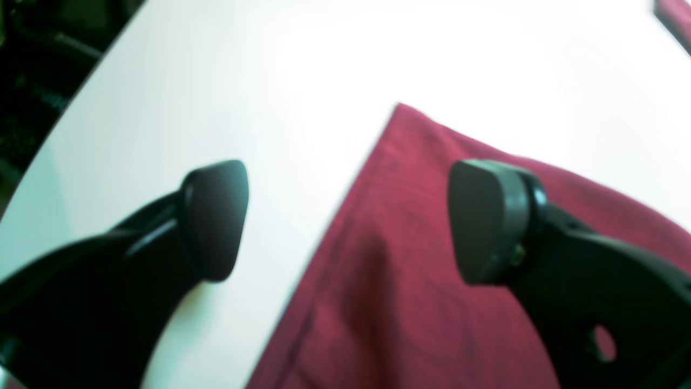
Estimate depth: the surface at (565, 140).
0.187 m
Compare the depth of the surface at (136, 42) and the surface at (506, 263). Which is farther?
the surface at (136, 42)
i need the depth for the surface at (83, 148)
0.183 m
